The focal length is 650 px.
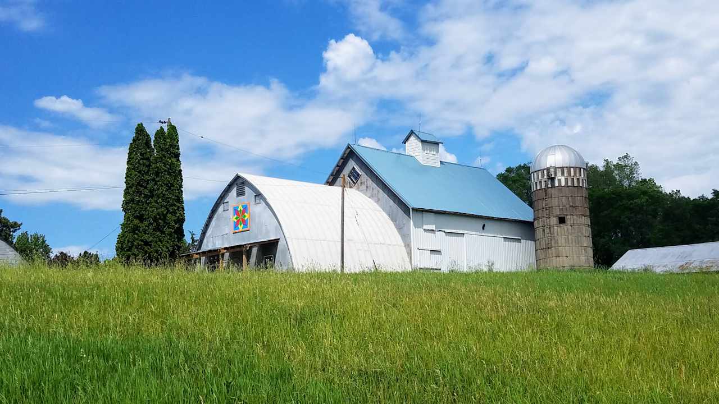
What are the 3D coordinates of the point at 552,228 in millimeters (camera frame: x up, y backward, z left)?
(-1508, -37281, -11141)

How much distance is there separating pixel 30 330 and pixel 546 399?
308 inches

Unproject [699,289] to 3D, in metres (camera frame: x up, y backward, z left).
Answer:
(-2.93, -21.64, -11.38)

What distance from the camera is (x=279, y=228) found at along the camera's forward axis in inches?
1221

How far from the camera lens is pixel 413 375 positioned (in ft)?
28.0

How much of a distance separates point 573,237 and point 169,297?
2867 centimetres

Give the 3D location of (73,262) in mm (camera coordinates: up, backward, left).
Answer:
(-2087, -22109, 9781)

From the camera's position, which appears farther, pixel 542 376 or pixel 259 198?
pixel 259 198

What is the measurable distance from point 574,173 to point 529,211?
456 cm

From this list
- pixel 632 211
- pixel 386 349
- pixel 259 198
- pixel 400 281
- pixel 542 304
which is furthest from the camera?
pixel 632 211

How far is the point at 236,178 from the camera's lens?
34.8 metres

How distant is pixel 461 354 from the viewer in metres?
9.33

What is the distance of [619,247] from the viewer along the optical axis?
50.9 m

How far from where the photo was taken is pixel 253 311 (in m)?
12.0

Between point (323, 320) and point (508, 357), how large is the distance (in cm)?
357

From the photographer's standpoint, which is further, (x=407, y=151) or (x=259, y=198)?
(x=407, y=151)

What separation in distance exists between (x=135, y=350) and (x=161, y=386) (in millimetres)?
1762

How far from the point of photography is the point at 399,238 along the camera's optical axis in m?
34.6

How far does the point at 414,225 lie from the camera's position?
113 feet

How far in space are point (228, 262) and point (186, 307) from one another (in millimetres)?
22143

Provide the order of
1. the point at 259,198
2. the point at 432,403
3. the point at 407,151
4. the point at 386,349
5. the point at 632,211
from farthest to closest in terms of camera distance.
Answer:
the point at 632,211
the point at 407,151
the point at 259,198
the point at 386,349
the point at 432,403

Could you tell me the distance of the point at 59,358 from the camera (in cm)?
832
